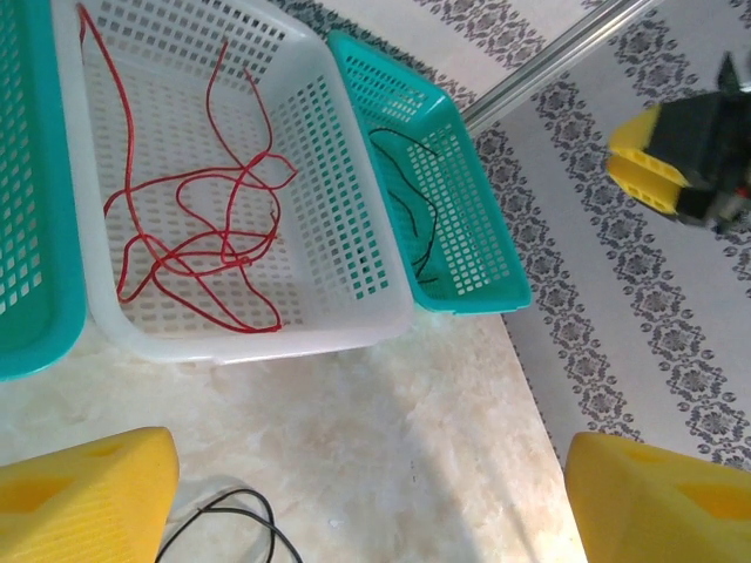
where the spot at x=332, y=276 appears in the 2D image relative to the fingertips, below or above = above
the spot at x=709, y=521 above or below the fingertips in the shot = below
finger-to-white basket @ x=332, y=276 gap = 0.370m
